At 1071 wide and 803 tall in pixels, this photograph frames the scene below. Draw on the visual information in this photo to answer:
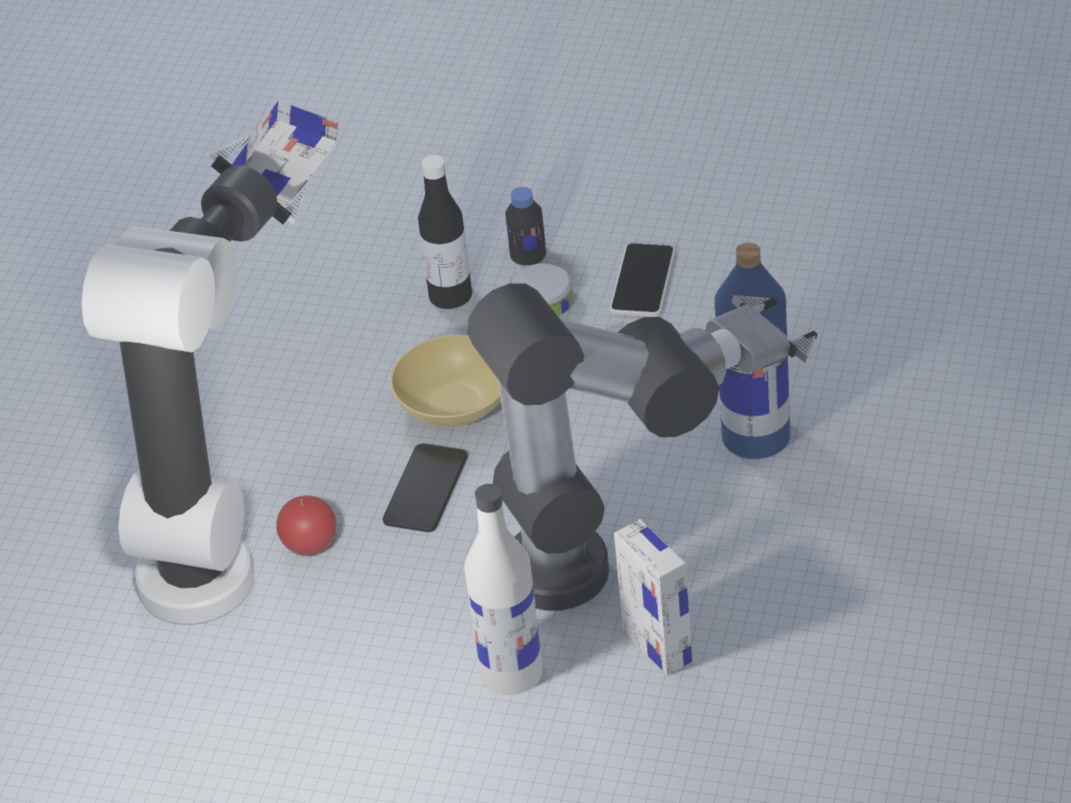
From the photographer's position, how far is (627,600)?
3.567 metres

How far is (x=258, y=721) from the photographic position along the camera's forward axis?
3567 mm

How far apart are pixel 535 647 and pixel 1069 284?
0.969m

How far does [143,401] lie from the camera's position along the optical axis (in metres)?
3.513

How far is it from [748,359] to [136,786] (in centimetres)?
87.3

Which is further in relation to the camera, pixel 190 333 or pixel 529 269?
pixel 529 269

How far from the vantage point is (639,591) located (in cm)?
352.2

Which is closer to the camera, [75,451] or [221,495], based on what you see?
[221,495]

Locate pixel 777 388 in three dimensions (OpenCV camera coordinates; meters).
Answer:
(0.302, -0.016, 3.753)

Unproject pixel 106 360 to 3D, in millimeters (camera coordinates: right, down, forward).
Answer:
(-580, -56, 4063)

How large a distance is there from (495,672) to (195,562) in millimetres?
394

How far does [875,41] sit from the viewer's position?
174.95 inches

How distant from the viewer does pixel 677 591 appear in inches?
137.24

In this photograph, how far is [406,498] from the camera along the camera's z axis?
150.00 inches

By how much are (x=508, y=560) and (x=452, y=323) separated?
2.284 ft

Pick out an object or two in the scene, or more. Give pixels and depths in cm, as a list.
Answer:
- phone (425, 487): 382.1 cm

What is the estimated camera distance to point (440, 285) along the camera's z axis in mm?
4056

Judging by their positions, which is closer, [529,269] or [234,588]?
[234,588]
